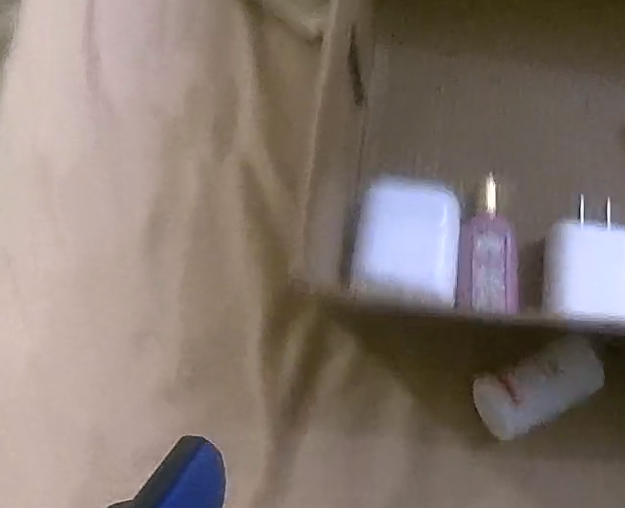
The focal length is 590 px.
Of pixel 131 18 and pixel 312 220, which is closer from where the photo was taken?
pixel 312 220

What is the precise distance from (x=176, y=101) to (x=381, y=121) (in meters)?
0.11

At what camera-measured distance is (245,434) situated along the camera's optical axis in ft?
0.75

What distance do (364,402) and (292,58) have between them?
0.18 meters

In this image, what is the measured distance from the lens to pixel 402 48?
0.28 metres

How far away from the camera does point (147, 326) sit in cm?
25.0

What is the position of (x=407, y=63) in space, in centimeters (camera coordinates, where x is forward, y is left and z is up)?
(27.5, -4.4, 9.3)

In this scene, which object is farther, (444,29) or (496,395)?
(444,29)

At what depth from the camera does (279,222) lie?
0.866 ft

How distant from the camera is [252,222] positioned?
0.27 metres

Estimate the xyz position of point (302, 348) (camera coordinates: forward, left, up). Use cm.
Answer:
(23.9, 0.4, -3.8)

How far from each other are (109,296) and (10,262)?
0.215 ft

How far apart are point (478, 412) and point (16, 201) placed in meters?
0.25

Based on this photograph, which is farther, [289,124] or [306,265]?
[289,124]

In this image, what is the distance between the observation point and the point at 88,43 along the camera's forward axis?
323 mm

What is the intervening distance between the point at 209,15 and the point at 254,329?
7.43 inches

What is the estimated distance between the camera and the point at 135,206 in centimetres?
27.5

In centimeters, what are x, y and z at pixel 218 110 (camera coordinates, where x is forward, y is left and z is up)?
(29.2, 5.0, 7.2)

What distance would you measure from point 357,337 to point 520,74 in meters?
0.15

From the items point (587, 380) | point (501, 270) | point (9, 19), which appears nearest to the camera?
point (587, 380)

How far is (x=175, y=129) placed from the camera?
29.0 cm

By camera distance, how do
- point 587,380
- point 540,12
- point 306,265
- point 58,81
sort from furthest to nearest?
1. point 58,81
2. point 540,12
3. point 587,380
4. point 306,265

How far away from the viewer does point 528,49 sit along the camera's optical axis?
0.884 ft
